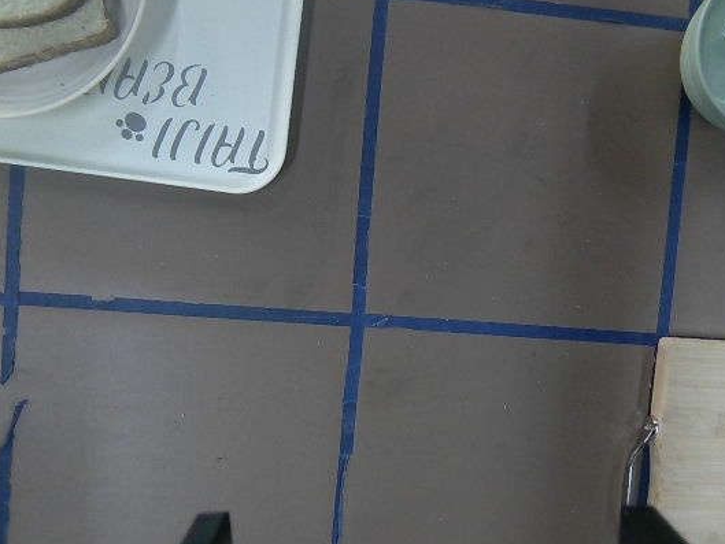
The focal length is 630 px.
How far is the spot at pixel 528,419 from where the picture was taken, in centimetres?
Approximately 48.1 centimetres

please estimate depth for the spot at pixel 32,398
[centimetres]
Approximately 44.9 centimetres

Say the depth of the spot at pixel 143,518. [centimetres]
Approximately 46.1 centimetres

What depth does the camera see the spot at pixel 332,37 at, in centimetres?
Approximately 45.8 centimetres

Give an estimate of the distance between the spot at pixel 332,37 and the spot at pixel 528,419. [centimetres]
Approximately 31.9 centimetres

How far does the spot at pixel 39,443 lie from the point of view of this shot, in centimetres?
Approximately 45.1 centimetres

